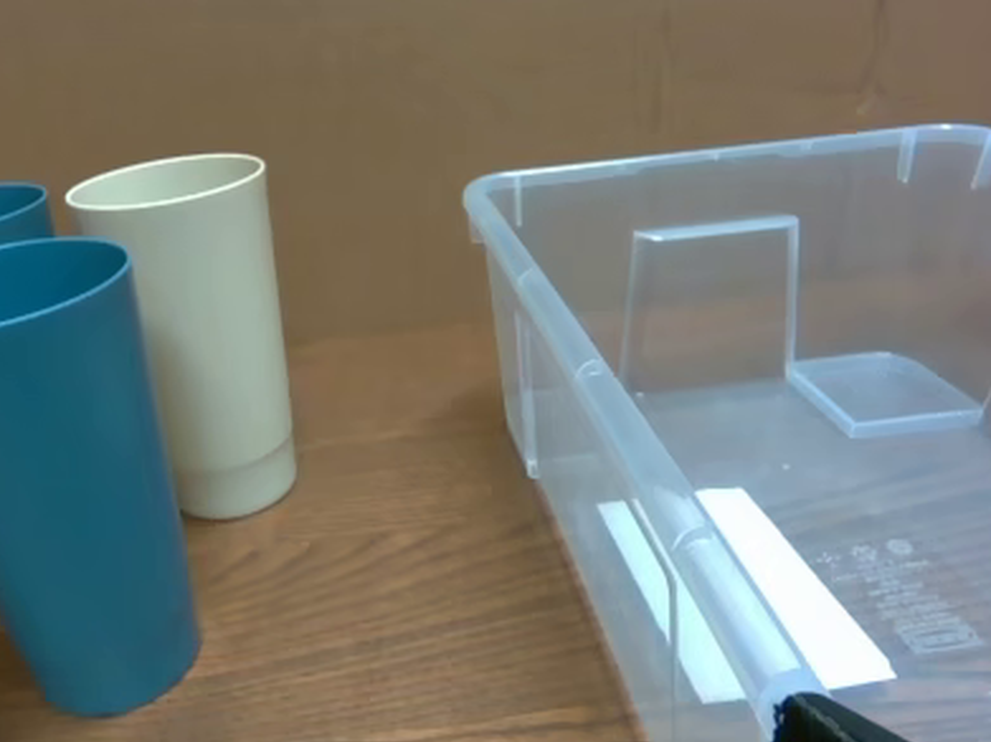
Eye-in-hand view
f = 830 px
To get the blue cup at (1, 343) out of the picture by the shortest sideways route, do I slide it right or left?
=> left
After the wrist spins the camera 180 degrees about its viewing axis, where does the blue cup appear, right or left?
=> right
